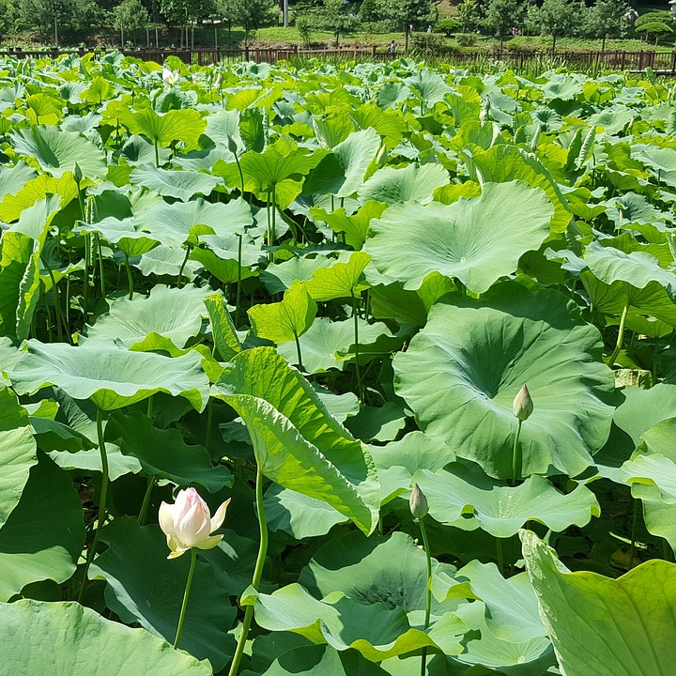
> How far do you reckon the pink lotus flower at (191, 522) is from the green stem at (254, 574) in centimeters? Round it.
16cm.
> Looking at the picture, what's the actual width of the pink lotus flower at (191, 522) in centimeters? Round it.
11cm.
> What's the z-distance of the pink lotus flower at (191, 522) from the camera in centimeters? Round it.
162cm.
